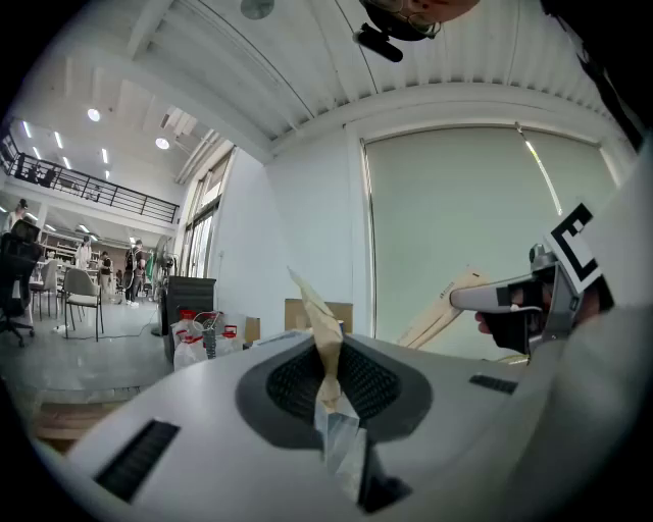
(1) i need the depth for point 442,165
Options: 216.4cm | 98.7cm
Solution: 98.7cm
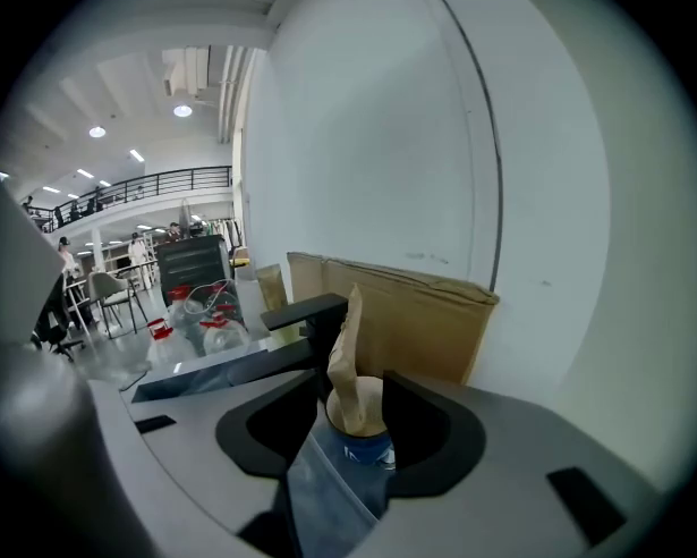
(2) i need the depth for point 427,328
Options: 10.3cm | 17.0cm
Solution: 17.0cm
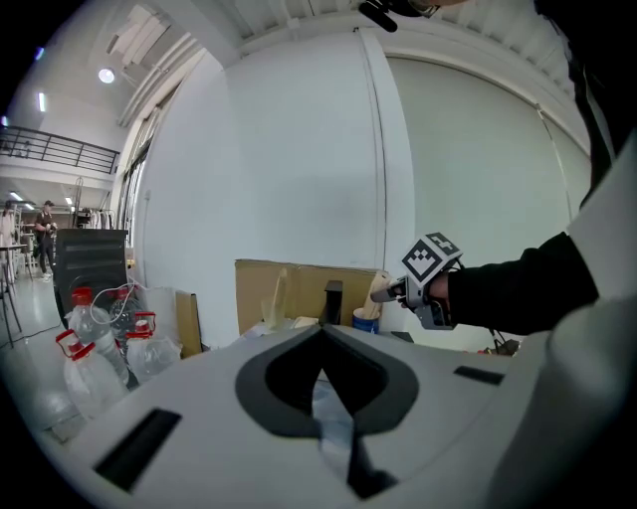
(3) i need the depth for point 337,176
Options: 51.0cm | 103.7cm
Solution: 51.0cm
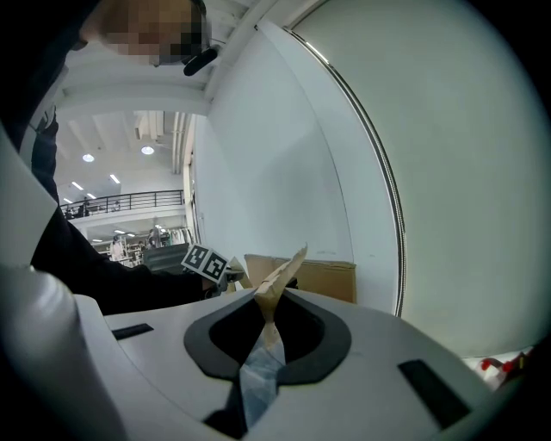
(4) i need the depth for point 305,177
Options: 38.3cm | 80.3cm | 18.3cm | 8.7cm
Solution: 38.3cm
